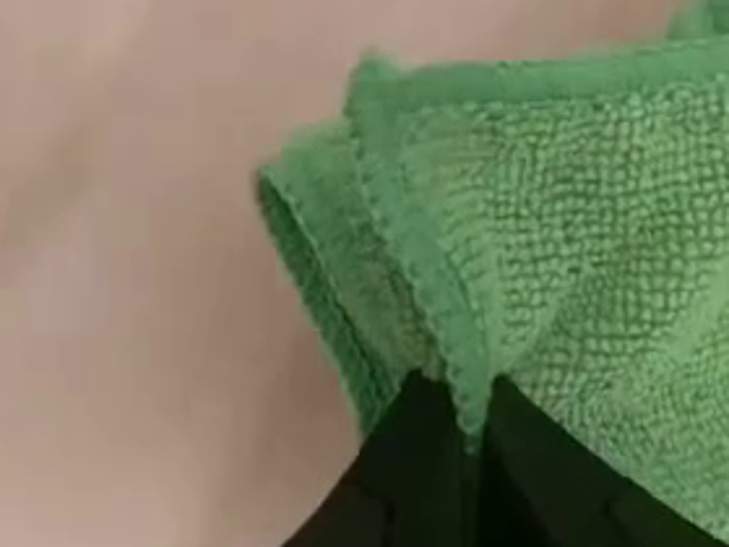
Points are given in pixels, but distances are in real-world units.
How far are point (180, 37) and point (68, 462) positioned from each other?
0.07 metres

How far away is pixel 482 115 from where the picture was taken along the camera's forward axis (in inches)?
5.03

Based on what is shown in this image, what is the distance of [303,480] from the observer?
0.489ft

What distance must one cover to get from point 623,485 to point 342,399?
0.08m

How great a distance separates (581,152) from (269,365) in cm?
6.3

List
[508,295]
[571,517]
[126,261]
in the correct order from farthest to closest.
1. [126,261]
2. [508,295]
3. [571,517]

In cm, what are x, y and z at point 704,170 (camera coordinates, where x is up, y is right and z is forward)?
(1.7, 5.5, 13.5)

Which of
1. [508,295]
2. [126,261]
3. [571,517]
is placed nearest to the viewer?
[571,517]

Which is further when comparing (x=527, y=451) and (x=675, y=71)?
(x=675, y=71)

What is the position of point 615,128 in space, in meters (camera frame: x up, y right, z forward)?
(0.023, 0.039, 0.131)

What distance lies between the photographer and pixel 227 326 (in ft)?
0.48

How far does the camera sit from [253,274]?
147 mm

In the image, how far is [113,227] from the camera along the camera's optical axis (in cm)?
14.4

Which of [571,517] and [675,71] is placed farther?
[675,71]

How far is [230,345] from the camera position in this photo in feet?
0.48

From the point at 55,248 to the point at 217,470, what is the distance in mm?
46

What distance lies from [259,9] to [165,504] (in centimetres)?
8.6

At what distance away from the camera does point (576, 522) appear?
68mm

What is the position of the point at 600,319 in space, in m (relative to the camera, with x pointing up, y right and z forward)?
(-0.007, 0.037, 0.132)

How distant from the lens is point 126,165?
14.4 centimetres

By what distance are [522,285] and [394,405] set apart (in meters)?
0.04

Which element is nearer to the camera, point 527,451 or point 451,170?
point 527,451

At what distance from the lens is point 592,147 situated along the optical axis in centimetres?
13.0
